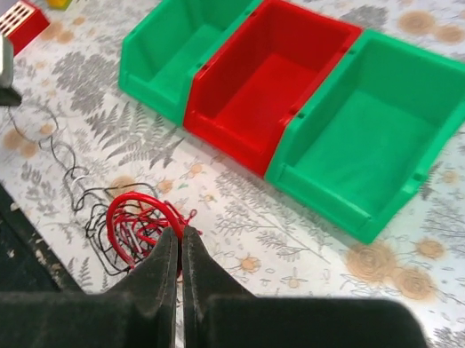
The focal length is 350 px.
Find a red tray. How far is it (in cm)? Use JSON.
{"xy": [266, 71], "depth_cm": 46.0}
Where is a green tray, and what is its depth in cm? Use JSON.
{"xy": [355, 155], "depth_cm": 38.5}
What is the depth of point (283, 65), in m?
0.457
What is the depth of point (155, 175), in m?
0.442
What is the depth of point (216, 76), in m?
0.403
